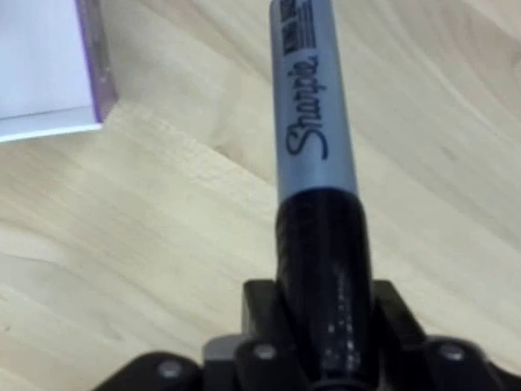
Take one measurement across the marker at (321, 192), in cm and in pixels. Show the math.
True span ≈ 1.9 cm
Endpoints: (279, 196), (357, 190)
Apparent span = √((357 - 279)² + (196 - 190)²) = 78 px
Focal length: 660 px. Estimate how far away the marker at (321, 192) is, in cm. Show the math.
Depth = focal length × true span / apparent span = 660 × 1.9 / 78 = 16.1 cm
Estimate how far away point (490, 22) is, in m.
0.33
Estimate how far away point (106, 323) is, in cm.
37.3
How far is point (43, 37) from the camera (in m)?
0.32
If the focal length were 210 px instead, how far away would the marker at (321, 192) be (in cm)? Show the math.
Depth = focal length × true span / apparent span = 210 × 1.9 / 78 = 5.1 cm
